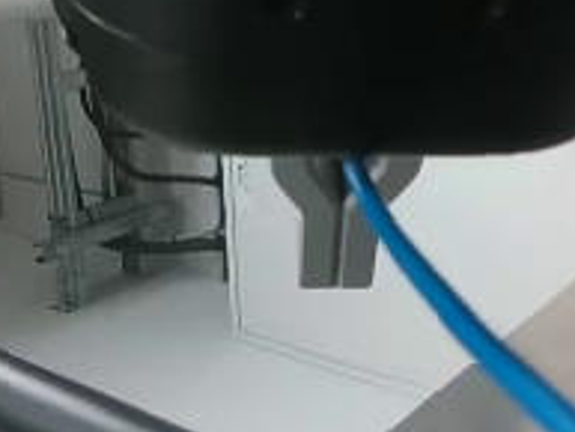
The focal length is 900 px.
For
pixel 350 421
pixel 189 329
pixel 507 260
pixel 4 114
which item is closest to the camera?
pixel 507 260

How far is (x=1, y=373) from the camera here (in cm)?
33.1

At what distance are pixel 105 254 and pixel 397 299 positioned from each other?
2.723ft

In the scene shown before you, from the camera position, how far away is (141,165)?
2069mm

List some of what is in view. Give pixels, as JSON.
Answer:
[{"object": "thin blue cable", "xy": [522, 394]}]

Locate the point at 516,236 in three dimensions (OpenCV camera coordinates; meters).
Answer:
(0.348, 0.032, 1.381)

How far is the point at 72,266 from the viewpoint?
194.5 centimetres

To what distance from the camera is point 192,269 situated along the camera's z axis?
7.041 feet

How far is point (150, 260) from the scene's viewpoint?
2140mm

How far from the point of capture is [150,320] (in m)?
1.902

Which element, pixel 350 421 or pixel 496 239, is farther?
pixel 350 421

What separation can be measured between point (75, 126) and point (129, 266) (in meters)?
0.355

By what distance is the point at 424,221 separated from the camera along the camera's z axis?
1472 mm

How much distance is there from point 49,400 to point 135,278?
1.832 metres

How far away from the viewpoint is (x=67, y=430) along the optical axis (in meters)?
0.302

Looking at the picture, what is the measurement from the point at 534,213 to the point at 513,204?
34 millimetres

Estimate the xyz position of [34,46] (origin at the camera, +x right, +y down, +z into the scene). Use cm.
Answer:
(-51.4, -34.5, 183.4)

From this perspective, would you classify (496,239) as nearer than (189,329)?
Yes
